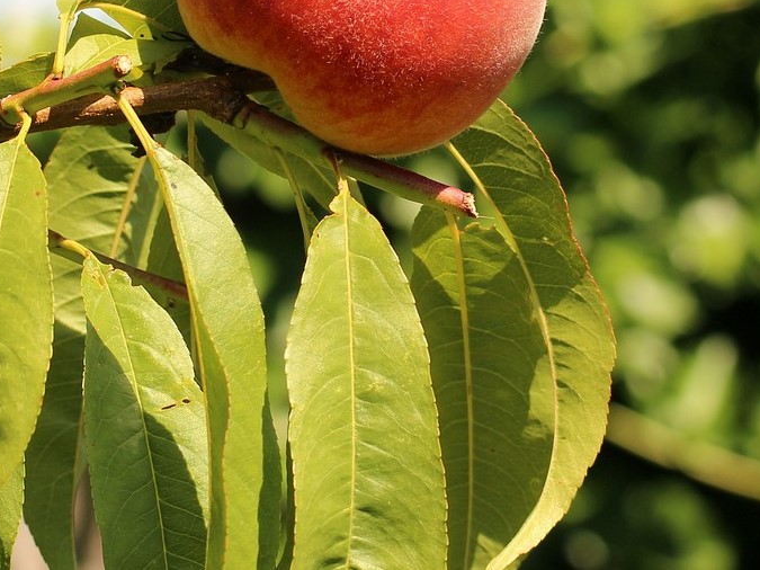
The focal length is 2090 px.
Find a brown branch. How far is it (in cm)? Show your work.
Pixel: (108, 261)
Edges: (46, 240), (187, 296)
Size in pixels = sqrt((187 - 46)**2 + (296 - 240)**2) = 152 px
Physical size ~ 3.0 cm
Depth = focal length * physical size / size in pixels = 2090 * 3.0 / 152 = 41.2 cm
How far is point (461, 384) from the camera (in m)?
0.430
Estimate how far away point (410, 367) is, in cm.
38.1
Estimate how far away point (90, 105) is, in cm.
39.1
